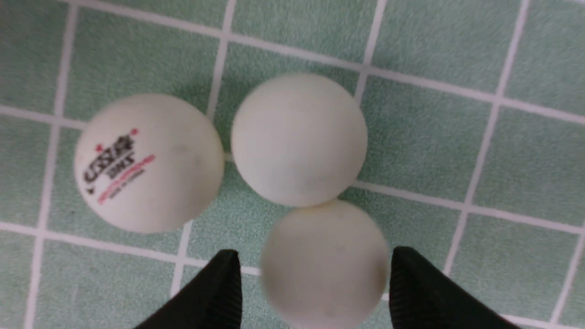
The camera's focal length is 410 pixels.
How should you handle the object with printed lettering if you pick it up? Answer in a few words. Grip both sides so it doesn't roll
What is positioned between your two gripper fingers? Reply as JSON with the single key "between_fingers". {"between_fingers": "white ball"}
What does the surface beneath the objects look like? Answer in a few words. Green with a white grid
Compute the depth of the plain ball seen at (324,264) in camera coordinates. (in mm) Answer in JSON. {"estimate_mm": 110}
Estimate the camera's range to point (481,173). (in mm) Answer in JSON. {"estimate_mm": 149}
